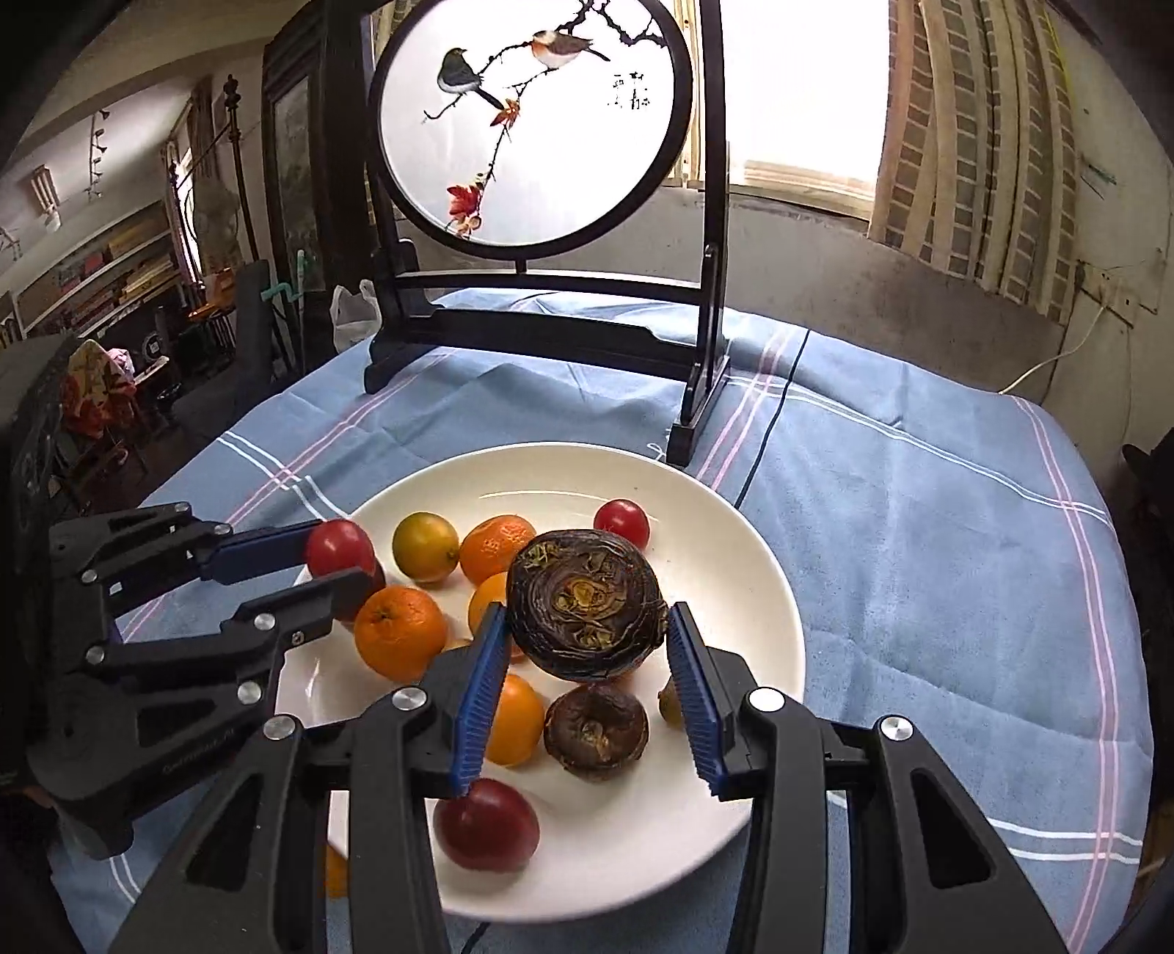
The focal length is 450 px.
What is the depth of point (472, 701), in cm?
7.7
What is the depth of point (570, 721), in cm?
16.1
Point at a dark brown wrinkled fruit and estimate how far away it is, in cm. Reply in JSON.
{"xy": [596, 730], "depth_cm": 15.8}
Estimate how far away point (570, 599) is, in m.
0.110
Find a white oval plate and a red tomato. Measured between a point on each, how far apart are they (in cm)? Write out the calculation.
White oval plate: at (617, 839), depth ≈ 13.7 cm
Red tomato: at (621, 518), depth ≈ 23.4 cm
Gap in the image plane ≈ 12.1 cm
Depth gap = 23.4 − 13.7 = 9.7 cm
Straight-line distance = √(gap in the image plane² + depth gap²) = √(12.1² + 9.7²) = 15.5 cm
